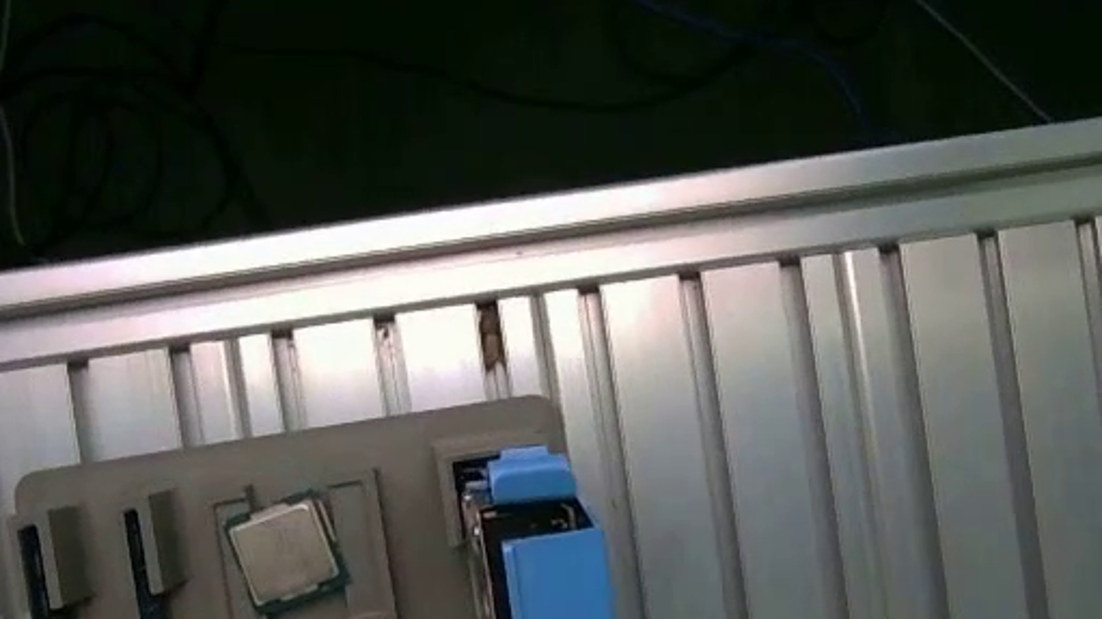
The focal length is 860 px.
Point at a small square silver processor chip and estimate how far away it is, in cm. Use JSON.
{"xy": [281, 544], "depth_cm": 30.9}
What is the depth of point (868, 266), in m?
0.333
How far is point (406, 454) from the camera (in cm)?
32.2
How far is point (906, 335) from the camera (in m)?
0.335
